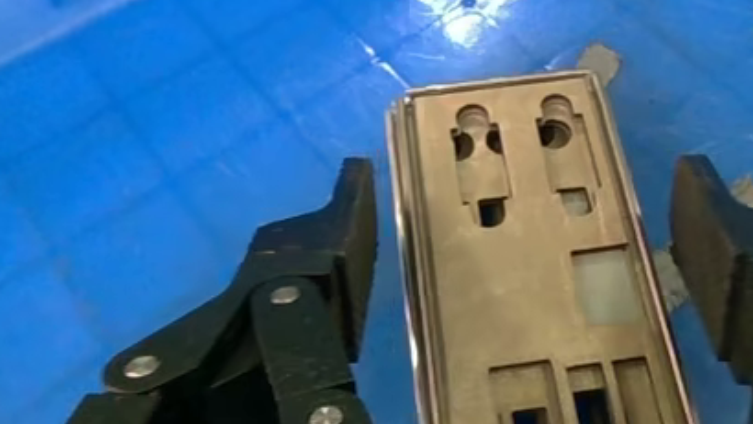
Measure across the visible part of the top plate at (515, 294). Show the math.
Physical span ≈ 5.0 cm
Edge pixels: (408, 323), (663, 304)
Span in the image = √((663 − 408)² + (323 − 304)²) = 256 px
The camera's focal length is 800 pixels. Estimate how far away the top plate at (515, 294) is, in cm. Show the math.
Distance = focal length × physical span ÷ span in the image = 800 × 5.0 ÷ 256 = 15.6 cm
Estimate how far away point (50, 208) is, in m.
0.214
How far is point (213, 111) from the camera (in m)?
0.231
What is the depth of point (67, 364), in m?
0.188
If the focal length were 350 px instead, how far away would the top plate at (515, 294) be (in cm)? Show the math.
Distance = focal length × physical span ÷ span in the image = 350 × 5.0 ÷ 256 = 6.8 cm
